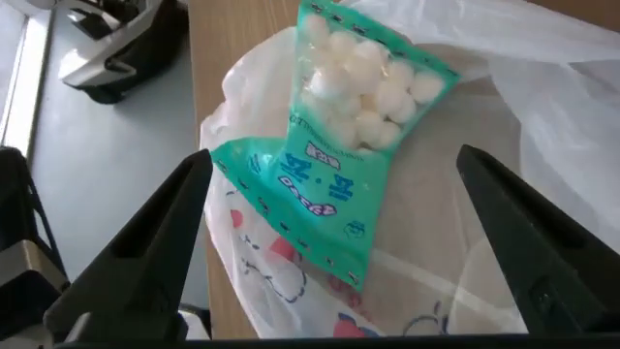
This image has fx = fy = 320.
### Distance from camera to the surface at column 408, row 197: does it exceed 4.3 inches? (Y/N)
Y

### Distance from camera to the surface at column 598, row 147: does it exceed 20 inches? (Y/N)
N

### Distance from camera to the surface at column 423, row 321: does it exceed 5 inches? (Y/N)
Y

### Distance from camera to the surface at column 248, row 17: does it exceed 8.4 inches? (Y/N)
Y

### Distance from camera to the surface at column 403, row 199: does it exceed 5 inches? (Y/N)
Y

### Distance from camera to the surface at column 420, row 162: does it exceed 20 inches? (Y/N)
N

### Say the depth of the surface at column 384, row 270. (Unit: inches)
9.0 inches, roughly.

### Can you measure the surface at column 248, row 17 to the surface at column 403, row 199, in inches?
Looks like 11.3 inches.

